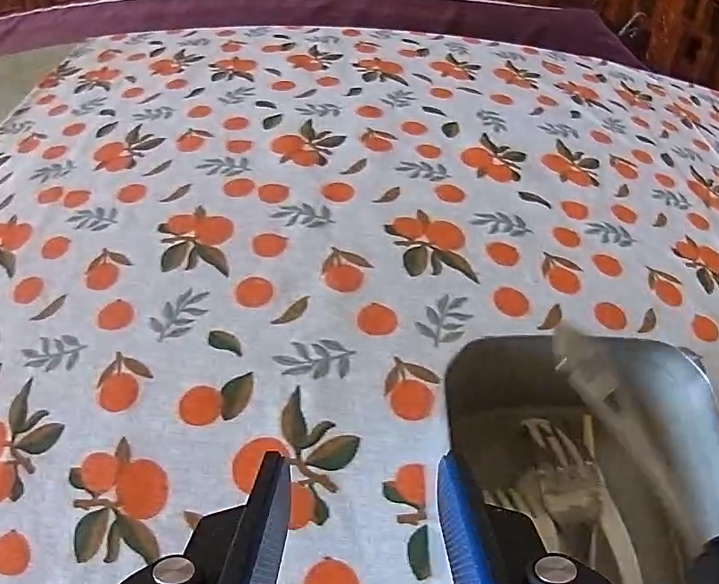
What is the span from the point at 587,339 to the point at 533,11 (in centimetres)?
107.3

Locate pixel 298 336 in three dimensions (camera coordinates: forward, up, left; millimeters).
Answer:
(272, -22, 30)

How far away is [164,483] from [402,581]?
10.7cm

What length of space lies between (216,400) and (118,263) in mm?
115

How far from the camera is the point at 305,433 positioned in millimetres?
235

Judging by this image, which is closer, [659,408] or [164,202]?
[659,408]

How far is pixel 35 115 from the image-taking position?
427mm

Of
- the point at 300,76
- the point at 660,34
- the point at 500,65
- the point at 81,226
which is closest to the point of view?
the point at 81,226

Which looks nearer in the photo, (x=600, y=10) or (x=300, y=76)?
(x=300, y=76)

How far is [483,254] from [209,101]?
0.893ft

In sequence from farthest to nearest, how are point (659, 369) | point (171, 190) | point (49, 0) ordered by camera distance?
1. point (49, 0)
2. point (171, 190)
3. point (659, 369)

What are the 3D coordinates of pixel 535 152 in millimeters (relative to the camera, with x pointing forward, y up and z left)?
(409, 112, -139)

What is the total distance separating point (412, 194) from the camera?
357 mm

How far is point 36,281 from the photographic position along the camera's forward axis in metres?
0.288

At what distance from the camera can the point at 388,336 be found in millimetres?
275

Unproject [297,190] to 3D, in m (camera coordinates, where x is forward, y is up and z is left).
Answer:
(0.353, 0.067, 0.041)

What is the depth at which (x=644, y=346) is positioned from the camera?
0.213 metres

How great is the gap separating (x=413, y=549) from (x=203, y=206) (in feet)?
0.796

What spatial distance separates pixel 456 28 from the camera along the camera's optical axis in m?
0.913

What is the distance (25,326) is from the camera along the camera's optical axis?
265 millimetres

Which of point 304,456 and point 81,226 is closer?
point 304,456

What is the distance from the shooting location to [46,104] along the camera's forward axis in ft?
1.445

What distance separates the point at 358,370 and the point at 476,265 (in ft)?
0.338
